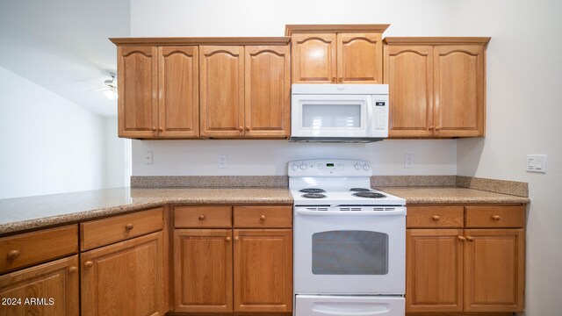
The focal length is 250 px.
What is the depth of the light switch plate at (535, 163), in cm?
156.8
